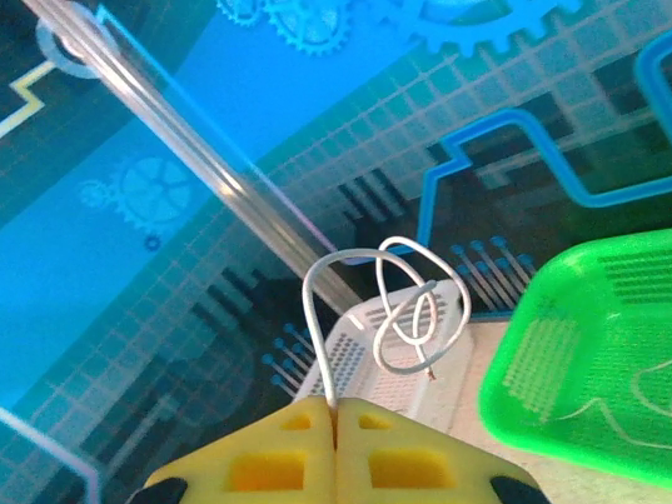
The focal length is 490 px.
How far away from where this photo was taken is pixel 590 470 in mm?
489

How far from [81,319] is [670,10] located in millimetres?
811

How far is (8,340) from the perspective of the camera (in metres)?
0.697

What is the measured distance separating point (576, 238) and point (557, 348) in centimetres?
13.4

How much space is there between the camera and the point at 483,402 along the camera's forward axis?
0.518 m

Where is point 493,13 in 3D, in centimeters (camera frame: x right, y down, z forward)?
(14.7, -22.3, 45.2)

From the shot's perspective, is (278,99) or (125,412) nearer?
(278,99)

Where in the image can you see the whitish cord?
[409, 302]

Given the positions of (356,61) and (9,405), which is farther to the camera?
(9,405)

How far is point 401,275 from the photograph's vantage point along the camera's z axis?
0.861 meters

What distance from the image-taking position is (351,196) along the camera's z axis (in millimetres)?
776

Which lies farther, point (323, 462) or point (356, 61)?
point (356, 61)

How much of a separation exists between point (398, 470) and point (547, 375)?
55.2cm

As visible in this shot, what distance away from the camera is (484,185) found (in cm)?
61.0

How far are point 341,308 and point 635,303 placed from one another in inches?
21.91

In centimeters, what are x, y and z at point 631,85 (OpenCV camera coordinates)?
(26.3, -14.9, 43.3)

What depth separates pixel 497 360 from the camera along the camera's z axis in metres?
0.548

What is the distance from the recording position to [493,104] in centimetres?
52.2
